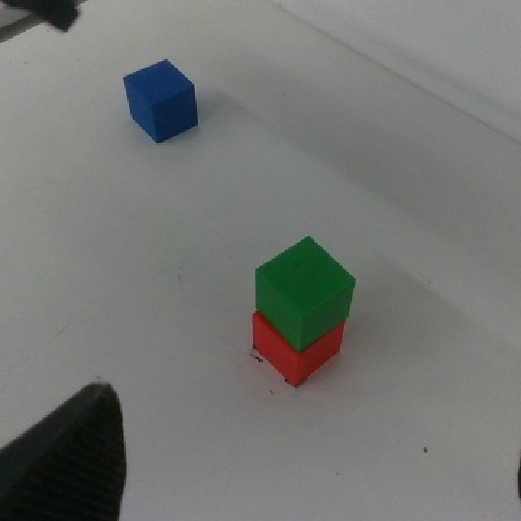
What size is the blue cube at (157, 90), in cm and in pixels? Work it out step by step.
Physical size ≈ 6.8 cm
Opposite edges: (146, 66), (177, 132)
Apparent size = √((177 - 146)² + (132 - 66)²) = 73 px
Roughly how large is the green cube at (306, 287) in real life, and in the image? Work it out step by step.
Physical size ≈ 6.6 cm
Opposite edges: (271, 322), (336, 260)
Apparent size = √((336 - 271)² + (322 - 260)²) = 90 px
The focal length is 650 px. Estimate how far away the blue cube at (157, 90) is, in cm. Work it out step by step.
Distance = focal length × physical size / apparent size = 650 × 6.8 / 73 = 60.5 cm
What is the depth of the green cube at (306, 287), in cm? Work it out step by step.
Distance = focal length × physical size / apparent size = 650 × 6.6 / 90 = 47.7 cm
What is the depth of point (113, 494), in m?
0.111
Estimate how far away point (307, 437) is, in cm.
48.6
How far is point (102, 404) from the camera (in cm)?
10.4
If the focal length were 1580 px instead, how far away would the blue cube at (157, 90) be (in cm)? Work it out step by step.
Distance = focal length × physical size / apparent size = 1580 × 6.8 / 73 = 147.2 cm
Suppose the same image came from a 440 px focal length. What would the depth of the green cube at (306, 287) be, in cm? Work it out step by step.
Distance = focal length × physical size / apparent size = 440 × 6.6 / 90 = 32.3 cm
